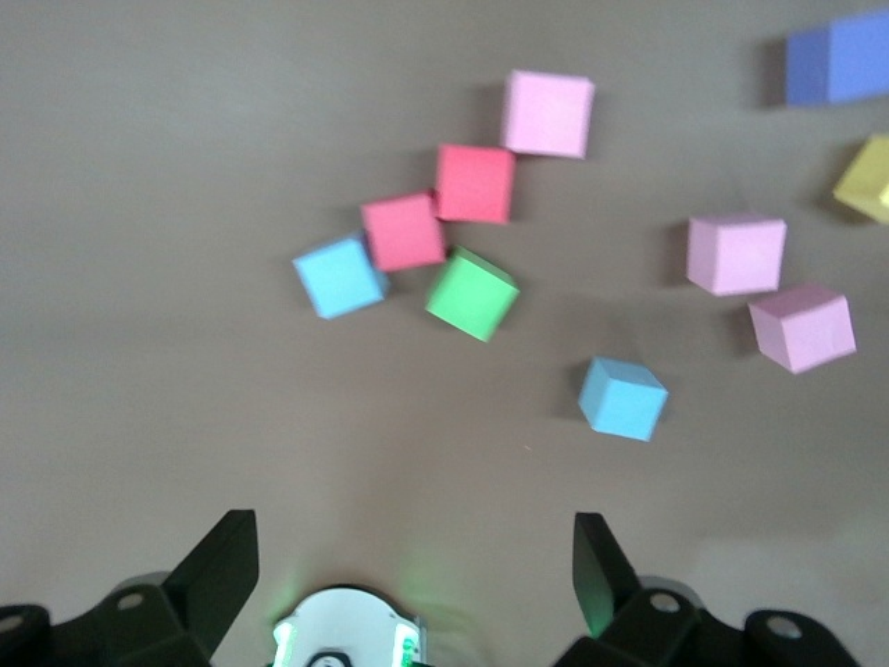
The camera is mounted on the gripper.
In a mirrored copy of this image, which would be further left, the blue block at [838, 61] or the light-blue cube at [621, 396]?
The blue block
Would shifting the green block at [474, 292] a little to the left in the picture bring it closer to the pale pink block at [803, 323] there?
No
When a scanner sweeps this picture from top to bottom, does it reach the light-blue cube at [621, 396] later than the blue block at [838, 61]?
Yes
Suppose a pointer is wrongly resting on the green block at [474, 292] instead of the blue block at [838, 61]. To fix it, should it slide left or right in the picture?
Right
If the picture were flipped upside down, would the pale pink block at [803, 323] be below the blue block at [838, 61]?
No
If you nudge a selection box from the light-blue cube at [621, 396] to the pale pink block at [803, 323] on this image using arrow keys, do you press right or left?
Right
